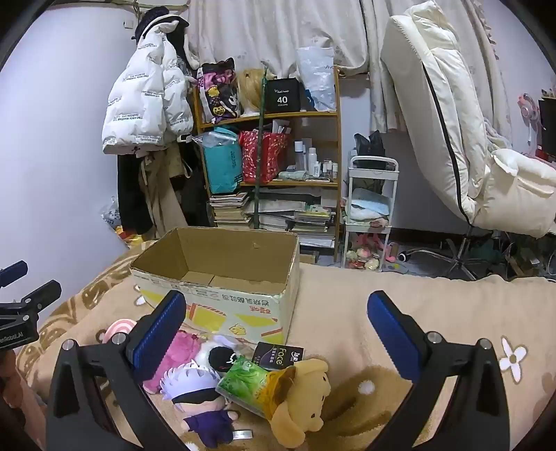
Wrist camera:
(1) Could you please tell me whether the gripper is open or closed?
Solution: It is open.
(2) I want to know how far the white cart at (372, 208) is from the camera. Answer in m. Roughly is fine. Reply in plain English.
Solution: Looks like 0.82 m.
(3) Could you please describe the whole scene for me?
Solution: The photo shows a cluttered room with an open cardboard box and a group of soft toys and small packages lying on a tan covered surface. Behind them are a shelf full of bags, bottles and stacked papers, a small white cart, and a white puffy jacket hanging on the left. Black gripper parts reach into the view near the bottom.
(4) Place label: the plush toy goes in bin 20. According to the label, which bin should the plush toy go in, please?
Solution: Bin 20
(5) Does the surface at (227, 114) or the green tissue pack at (247, 382) sit farther from the camera? Reply in plain English.
Solution: the surface at (227, 114)
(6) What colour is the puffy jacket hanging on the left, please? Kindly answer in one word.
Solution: White
(7) Of the surface at (129, 182) and the surface at (178, 289), is the latter farther from the camera?
Solution: Nope
(8) which is nearer, the surface at (204, 108) or the yellow dog plush at (302, 399)
Reply in plain English.
Solution: That would be the yellow dog plush at (302, 399).
